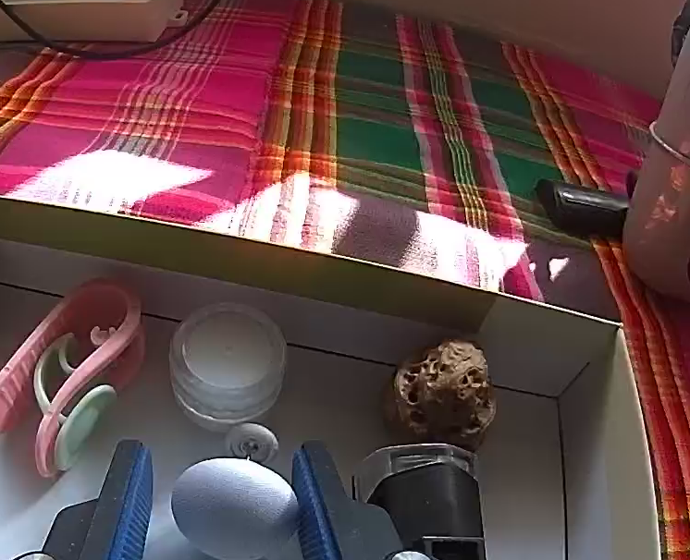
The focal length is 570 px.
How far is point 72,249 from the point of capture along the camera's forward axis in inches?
5.19

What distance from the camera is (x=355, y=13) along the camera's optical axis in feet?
1.17

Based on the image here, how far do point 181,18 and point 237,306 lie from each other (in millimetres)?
234

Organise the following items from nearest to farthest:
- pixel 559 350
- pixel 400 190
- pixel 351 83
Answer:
pixel 559 350 < pixel 400 190 < pixel 351 83

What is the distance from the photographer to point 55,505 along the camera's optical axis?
4.27 inches

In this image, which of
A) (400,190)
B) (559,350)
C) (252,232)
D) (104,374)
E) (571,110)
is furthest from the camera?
(571,110)

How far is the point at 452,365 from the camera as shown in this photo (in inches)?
4.87

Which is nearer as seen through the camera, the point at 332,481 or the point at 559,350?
the point at 332,481

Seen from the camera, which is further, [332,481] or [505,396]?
[505,396]

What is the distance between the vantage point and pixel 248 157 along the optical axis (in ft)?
0.70

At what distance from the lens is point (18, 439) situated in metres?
0.12

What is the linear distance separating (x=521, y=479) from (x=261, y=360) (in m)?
0.08

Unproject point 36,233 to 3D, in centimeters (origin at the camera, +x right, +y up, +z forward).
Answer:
(-7.7, 1.3, 12.9)

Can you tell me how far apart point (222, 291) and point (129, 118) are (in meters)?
0.12

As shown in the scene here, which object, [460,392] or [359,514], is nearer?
[359,514]

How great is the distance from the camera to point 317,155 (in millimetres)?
223

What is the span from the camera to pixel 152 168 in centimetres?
19.6

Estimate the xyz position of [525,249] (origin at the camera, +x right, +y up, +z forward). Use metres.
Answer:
(0.070, 0.012, 0.210)

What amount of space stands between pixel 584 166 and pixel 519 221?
0.08 meters

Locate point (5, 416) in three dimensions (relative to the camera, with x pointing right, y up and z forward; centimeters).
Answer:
(-7.6, -3.1, 11.0)

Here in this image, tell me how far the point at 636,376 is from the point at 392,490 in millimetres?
116

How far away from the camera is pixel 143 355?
0.13 metres

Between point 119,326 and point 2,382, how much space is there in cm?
3.1
